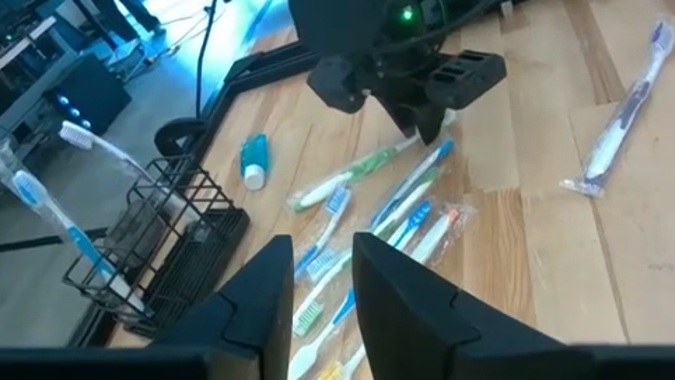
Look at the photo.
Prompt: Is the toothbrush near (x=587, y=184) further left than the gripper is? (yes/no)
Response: no

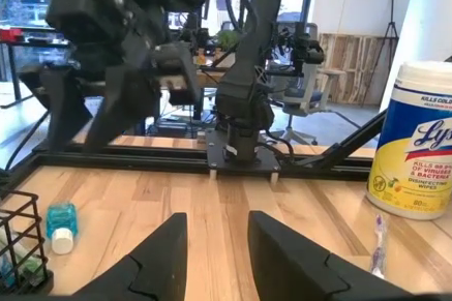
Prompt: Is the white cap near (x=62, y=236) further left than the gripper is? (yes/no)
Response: yes

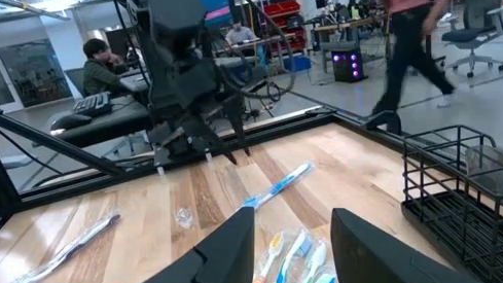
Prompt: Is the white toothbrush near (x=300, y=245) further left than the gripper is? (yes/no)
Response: no

